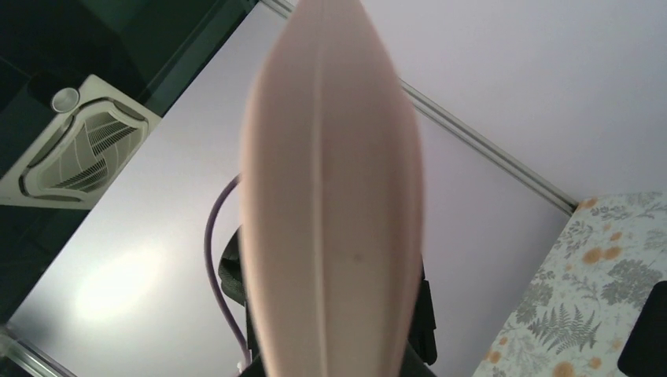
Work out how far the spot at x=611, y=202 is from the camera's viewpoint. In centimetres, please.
about 70.4 centimetres
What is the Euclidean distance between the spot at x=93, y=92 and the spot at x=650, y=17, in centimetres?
about 266.3 centimetres
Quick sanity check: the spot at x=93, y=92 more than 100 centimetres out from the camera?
yes
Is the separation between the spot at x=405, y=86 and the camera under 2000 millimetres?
yes
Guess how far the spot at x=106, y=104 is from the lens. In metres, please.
about 2.276 metres
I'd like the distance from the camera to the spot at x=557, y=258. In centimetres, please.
about 74.4 centimetres
